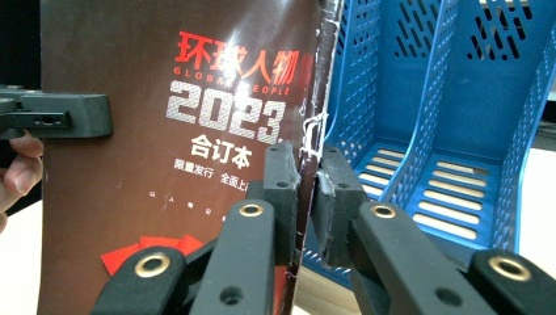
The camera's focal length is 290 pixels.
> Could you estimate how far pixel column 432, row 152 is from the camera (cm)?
39.8 cm
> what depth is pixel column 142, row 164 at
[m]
0.175 m
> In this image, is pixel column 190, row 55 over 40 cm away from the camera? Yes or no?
no
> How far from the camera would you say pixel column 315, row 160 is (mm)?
87 mm
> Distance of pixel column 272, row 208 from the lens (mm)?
69 mm
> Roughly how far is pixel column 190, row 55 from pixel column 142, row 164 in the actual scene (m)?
0.072 m
